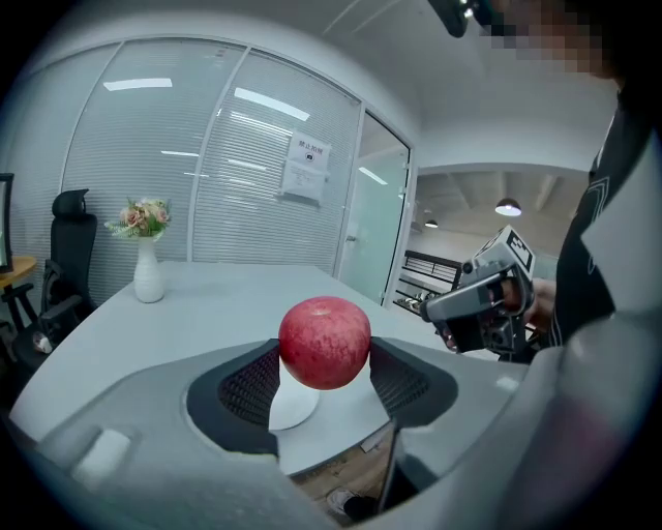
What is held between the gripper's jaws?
It is a red apple.
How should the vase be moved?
Gently, keeping it upright
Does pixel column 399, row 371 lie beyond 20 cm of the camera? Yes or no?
no
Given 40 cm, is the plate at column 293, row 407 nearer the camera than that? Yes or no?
yes
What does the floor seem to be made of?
Wood or wood-look planks
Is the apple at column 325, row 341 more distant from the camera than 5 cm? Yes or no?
yes
